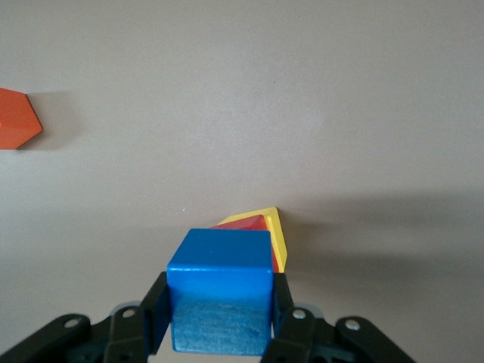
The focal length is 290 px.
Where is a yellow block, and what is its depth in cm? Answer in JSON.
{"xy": [271, 215], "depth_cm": 24.9}
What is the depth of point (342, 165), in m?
0.266
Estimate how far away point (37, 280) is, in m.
0.352
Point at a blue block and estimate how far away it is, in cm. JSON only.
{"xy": [219, 271], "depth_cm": 13.8}
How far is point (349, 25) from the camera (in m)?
0.255
